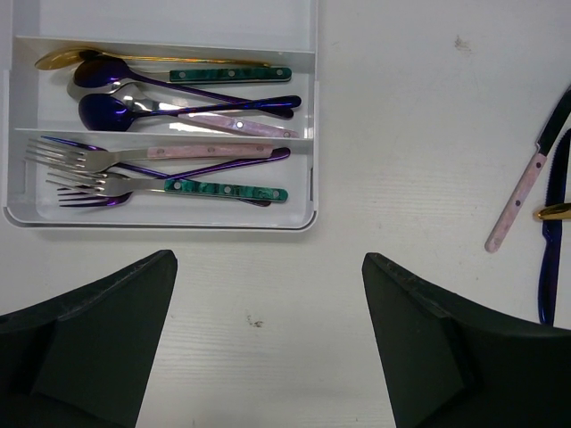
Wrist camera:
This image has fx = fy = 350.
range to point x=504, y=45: 36.1 cm
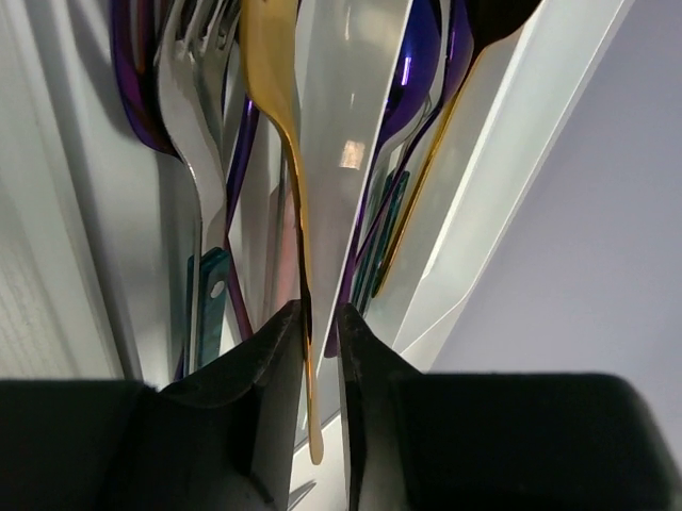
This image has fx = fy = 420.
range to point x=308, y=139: 13.5 cm
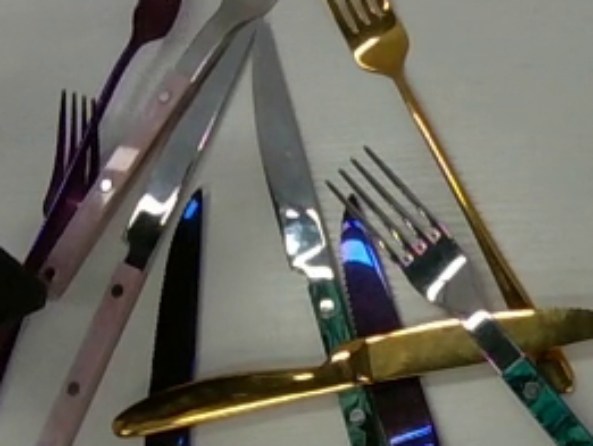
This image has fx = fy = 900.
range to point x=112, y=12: 43.8 cm
